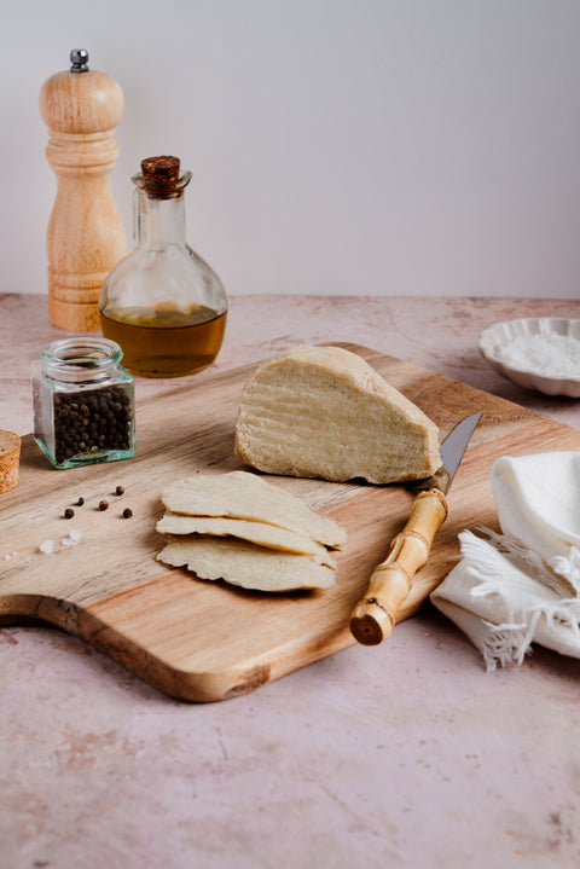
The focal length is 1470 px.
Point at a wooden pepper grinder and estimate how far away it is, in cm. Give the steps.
Location: (81, 190)
Opposite edges: (79, 330), (81, 50)
Apparent span = √((81 - 79)² + (330 - 50)²) = 280 px
Actual span ≈ 21.6 cm
Depth = focal length · actual span / apparent span = 1470 · 21.6 / 280 = 113.4 cm
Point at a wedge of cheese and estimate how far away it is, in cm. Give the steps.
Location: (332, 421)
Opposite edges: (243, 399), (436, 445)
Apparent span = √((436 - 243)² + (445 - 399)²) = 198 px
Actual span ≈ 12.3 cm
Depth = focal length · actual span / apparent span = 1470 · 12.3 / 198 = 91.3 cm
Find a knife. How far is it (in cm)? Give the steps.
Location: (411, 544)
Opposite edges: (363, 643), (474, 413)
Apparent span = √((474 - 363)² + (643 - 413)²) = 255 px
Actual span ≈ 13.9 cm
Depth = focal length · actual span / apparent span = 1470 · 13.9 / 255 = 80.1 cm
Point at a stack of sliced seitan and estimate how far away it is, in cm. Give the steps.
Location: (247, 534)
Opposite edges: (167, 513), (331, 558)
Apparent span = √((331 - 167)² + (558 - 513)²) = 170 px
Actual span ≈ 9.6 cm
Depth = focal length · actual span / apparent span = 1470 · 9.6 / 170 = 83.0 cm
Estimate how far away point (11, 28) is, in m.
1.17
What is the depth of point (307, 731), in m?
0.73
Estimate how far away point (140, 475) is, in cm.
91.3
